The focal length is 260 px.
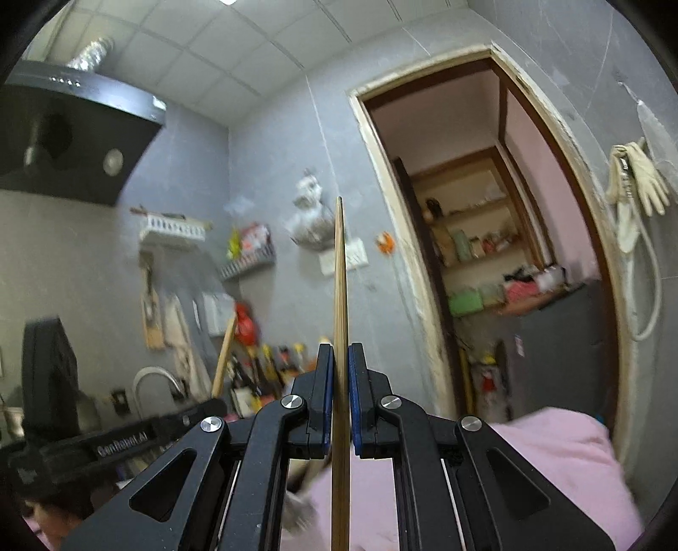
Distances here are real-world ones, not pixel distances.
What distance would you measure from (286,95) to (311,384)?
1.482 m

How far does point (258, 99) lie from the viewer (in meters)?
1.189

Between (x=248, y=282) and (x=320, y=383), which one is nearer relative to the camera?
(x=320, y=383)

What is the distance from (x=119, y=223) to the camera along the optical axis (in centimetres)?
68.2

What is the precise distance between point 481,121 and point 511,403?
214.4 cm

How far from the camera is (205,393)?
75.9 centimetres

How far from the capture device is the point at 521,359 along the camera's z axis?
0.962m

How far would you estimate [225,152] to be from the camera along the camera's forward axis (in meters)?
1.269

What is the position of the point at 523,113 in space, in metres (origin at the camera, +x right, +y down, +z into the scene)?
(1.035, -0.942, 0.931)

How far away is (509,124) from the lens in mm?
1208

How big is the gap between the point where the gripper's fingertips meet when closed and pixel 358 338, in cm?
75.3

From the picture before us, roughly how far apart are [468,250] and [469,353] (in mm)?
813

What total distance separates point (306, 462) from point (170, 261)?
84.7cm

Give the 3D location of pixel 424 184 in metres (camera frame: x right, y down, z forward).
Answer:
(0.753, -0.850, 2.040)

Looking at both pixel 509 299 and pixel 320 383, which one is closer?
pixel 320 383

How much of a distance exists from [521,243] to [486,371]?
1.023 metres

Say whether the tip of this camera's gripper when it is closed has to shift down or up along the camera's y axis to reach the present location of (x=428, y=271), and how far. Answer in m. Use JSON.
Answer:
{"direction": "up", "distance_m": 0.074}

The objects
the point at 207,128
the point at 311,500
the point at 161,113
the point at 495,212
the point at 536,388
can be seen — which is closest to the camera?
the point at 311,500

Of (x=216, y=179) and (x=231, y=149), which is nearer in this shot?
(x=216, y=179)

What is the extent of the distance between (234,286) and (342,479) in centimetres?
113.5

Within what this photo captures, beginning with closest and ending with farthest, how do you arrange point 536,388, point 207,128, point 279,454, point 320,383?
point 279,454, point 320,383, point 536,388, point 207,128

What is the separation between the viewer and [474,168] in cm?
182.0

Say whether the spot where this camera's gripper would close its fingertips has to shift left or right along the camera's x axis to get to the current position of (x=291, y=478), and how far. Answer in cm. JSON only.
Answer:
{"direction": "left", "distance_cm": 9.1}

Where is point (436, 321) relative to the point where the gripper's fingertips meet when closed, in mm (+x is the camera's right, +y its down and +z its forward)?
(313, 85, 648)

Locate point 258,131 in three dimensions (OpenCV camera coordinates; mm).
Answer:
(-418, -815, 1184)

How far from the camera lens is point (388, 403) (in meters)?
0.078

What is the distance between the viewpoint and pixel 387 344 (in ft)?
2.689
